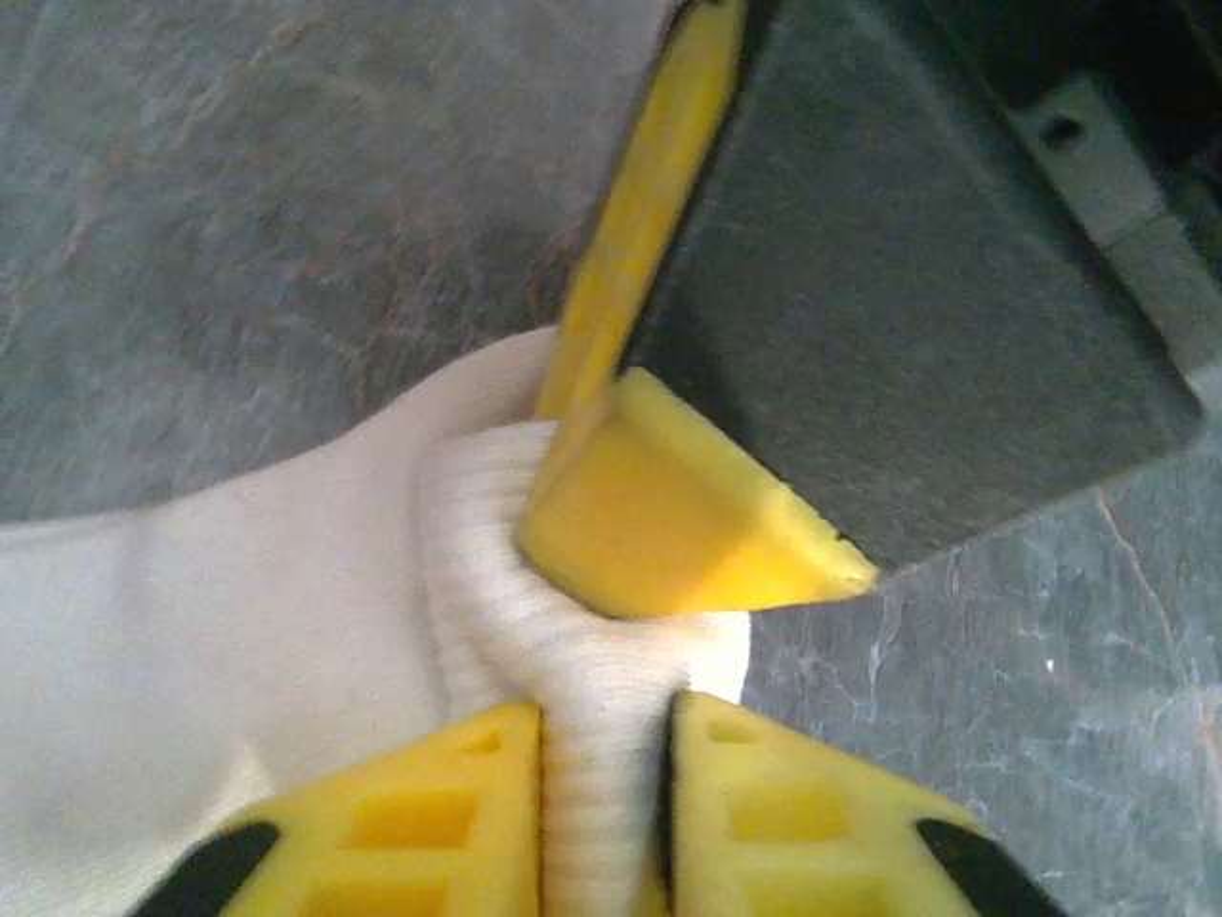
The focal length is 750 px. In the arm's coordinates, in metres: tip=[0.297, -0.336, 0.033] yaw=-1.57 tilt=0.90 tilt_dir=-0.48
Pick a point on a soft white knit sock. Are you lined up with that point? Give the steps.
Soft white knit sock: pixel (516, 639)
Spot straight below the gripper: (611, 738)
Offset right in the image ≈ -0.013 m
Offset up in the image ≈ 0.012 m
Image right, in the arm's axes = (cos(yaw), sin(yaw)) = (cos(-1.57), sin(-1.57)) = (0.001, -1.000)
Image up, in the arm's axes = (-sin(yaw), cos(yaw)) = (1.000, 0.001)
Move = offset right × image right + offset up × image up = -0.013 × (0.001, -1.000) + 0.012 × (1.000, 0.001) = (0.012, 0.013) m
Goal = tip + move = (0.297, -0.336) + (0.012, 0.013) = (0.309, -0.323) m
Length of the move = √(0.012² + 0.013²) = 0.018 m
Lined up (within 0.02 m)? 0.018 < 0.02, so yes
